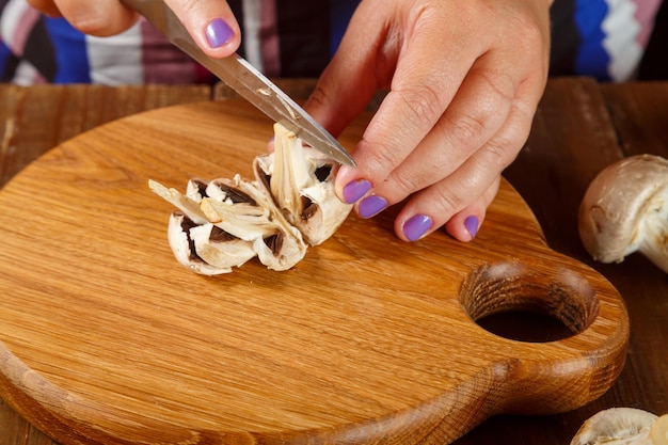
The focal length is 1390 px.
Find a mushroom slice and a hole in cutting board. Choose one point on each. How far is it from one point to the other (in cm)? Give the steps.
Mushroom slice: pixel (302, 186), depth ≈ 50.1 cm
Hole in cutting board: pixel (528, 302), depth ≈ 52.2 cm
Gap across the image ≈ 9.5 cm
Depth gap = 52.2 − 50.1 = 2.1 cm
Total distance = √(gap across the image² + depth gap²) = √(9.5² + 2.1²) = 9.7 cm
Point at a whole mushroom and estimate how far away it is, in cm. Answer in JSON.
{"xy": [627, 211], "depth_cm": 51.8}
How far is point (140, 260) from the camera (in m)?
0.503
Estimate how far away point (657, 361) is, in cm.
50.7
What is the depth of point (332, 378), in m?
0.462
